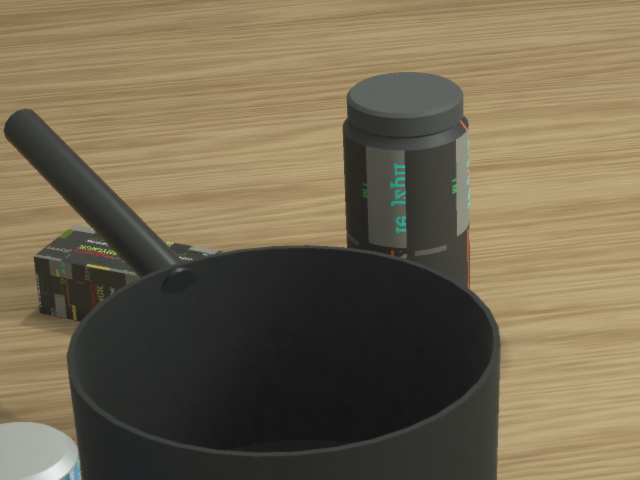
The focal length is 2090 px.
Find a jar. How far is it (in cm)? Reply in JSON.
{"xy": [409, 170], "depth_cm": 115.1}
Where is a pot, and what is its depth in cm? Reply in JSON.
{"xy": [270, 356], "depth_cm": 107.8}
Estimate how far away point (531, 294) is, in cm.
124.5
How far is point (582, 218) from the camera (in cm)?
133.6
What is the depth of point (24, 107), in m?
1.541
